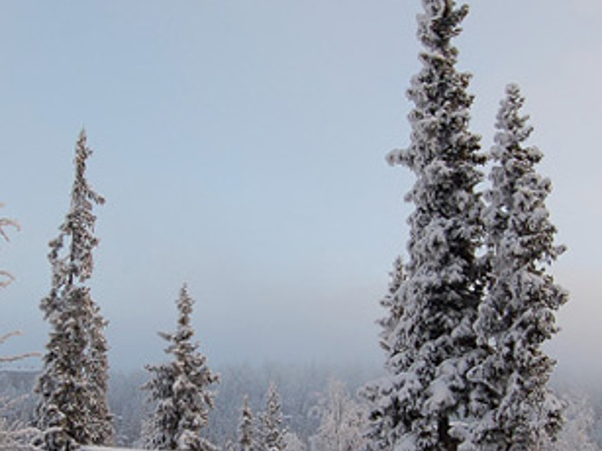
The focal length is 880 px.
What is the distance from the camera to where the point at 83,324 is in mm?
37579

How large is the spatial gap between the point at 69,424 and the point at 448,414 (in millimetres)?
22924

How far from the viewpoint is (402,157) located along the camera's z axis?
18.6 meters

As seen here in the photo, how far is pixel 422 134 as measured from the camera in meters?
18.2

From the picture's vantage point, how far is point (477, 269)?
17.6 metres

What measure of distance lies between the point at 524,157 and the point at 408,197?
2402 millimetres

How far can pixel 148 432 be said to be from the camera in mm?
43441

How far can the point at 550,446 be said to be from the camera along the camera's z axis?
17272 millimetres

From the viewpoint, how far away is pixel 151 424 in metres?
42.0

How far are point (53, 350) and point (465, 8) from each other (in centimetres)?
2460

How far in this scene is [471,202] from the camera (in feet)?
58.3

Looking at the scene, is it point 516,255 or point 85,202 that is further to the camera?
point 85,202

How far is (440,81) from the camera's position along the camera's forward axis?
18.4 meters

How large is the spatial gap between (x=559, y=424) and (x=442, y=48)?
7.96 m

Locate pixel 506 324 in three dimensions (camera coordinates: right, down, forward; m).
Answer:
(3.92, 1.91, 16.86)

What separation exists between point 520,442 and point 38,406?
2604 centimetres

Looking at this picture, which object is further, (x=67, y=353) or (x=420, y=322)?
(x=67, y=353)

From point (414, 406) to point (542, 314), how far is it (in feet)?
9.73

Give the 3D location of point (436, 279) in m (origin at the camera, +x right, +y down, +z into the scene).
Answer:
(2.65, 1.08, 17.37)

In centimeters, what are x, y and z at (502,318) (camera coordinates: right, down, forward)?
(383, 179, 1682)
